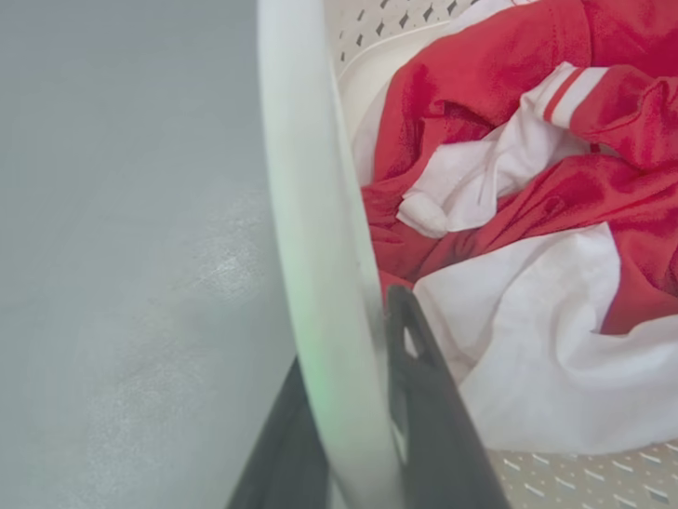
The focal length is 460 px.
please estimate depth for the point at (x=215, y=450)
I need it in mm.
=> Depth: 229 mm.
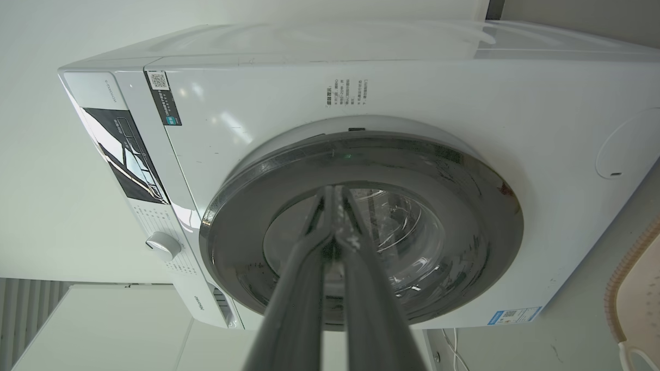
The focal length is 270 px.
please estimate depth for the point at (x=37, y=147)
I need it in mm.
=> Depth: 1015 mm.
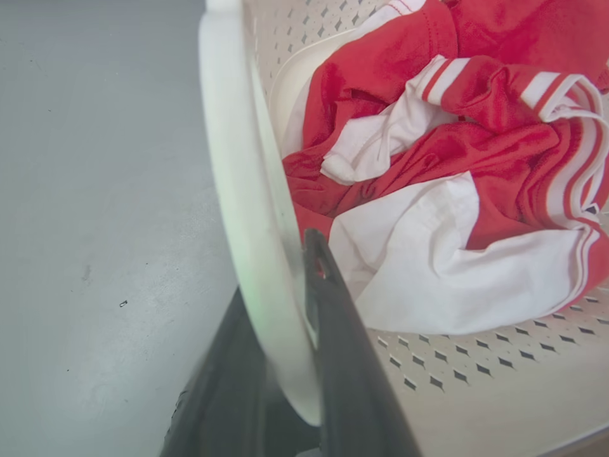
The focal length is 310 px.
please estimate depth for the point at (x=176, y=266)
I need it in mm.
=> Depth: 388 mm.
